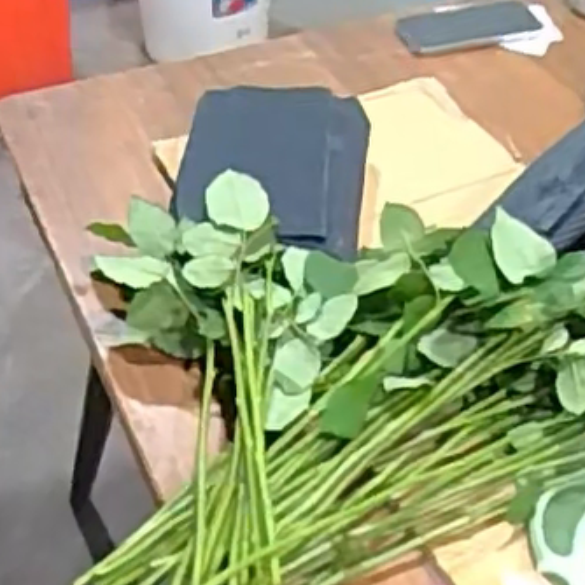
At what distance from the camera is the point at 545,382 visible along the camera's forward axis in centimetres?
72.0

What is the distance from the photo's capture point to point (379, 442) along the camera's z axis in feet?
2.257

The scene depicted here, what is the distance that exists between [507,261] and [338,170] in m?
0.249

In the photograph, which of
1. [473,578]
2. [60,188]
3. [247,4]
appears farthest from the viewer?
[247,4]

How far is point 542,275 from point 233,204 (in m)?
0.240

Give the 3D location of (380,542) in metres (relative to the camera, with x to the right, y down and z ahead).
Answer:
(0.055, 0.156, 0.657)

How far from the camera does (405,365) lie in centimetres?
71.2

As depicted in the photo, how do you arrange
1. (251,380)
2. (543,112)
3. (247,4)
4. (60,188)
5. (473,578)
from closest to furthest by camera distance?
(473,578)
(251,380)
(60,188)
(543,112)
(247,4)

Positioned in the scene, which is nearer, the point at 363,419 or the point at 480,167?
the point at 363,419

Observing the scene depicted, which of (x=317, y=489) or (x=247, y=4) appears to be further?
(x=247, y=4)

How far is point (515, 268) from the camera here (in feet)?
2.338

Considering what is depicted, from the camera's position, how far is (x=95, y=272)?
32.47 inches

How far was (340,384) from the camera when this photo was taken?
709mm

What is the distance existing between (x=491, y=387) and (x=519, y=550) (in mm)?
111

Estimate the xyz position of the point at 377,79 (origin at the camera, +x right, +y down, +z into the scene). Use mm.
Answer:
(100, -250, 1201)

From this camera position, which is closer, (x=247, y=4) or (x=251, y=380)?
(x=251, y=380)

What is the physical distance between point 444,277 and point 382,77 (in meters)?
0.541

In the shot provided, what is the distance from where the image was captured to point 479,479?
27.01 inches

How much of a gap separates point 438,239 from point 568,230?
99 millimetres

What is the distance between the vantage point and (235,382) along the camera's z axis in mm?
726

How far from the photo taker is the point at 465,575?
0.646 meters

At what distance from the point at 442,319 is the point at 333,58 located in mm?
548

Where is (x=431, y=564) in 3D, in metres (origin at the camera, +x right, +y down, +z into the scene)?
(0.087, 0.170, 0.659)
